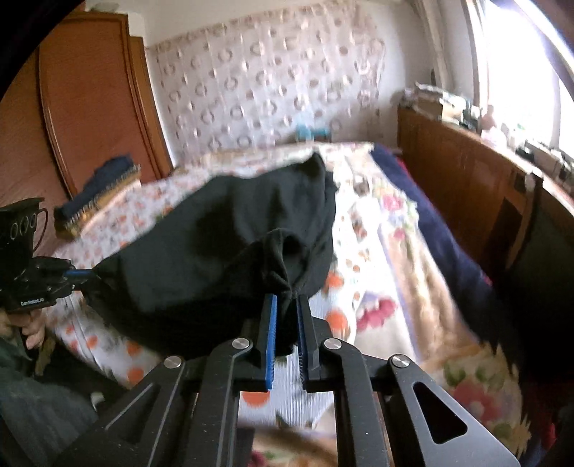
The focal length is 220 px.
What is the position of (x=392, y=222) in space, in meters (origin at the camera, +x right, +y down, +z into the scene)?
(0.361, -0.080, 0.687)

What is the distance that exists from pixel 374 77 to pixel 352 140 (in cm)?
68.6

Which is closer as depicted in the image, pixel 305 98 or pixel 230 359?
pixel 230 359

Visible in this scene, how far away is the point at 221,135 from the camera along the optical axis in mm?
1961

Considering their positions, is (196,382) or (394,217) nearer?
(196,382)

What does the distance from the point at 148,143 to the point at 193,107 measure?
91.5cm

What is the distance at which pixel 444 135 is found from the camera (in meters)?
1.050

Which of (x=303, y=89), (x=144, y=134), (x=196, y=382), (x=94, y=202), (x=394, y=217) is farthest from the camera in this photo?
(x=303, y=89)

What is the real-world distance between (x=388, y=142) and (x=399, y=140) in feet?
0.409

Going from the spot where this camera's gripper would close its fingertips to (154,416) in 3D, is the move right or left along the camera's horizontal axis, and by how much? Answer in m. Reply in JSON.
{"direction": "left", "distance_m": 0.038}

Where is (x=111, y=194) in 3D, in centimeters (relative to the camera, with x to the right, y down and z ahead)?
(-45.0, -13.7, 44.9)

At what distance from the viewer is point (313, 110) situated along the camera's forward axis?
1.758 m

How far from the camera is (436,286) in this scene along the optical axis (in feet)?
1.517

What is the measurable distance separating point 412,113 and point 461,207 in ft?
3.009

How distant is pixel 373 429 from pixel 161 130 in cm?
261.8

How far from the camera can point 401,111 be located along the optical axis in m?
1.547

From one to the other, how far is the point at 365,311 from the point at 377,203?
48.3 cm

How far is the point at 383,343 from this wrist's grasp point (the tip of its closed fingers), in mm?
360

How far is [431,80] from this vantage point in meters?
1.335

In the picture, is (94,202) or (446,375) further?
(94,202)

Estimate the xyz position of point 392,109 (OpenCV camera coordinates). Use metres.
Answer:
(1.005, -1.271, 1.623)

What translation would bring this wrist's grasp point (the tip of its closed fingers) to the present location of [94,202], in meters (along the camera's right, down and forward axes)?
(-0.472, -0.146, 0.272)

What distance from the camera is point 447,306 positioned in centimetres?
41.0

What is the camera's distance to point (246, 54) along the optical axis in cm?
142.8

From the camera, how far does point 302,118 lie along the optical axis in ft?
5.966

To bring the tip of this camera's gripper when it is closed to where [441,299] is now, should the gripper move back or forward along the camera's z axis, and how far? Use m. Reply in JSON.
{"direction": "forward", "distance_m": 0.301}

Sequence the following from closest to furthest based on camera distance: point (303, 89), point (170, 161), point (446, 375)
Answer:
1. point (446, 375)
2. point (303, 89)
3. point (170, 161)
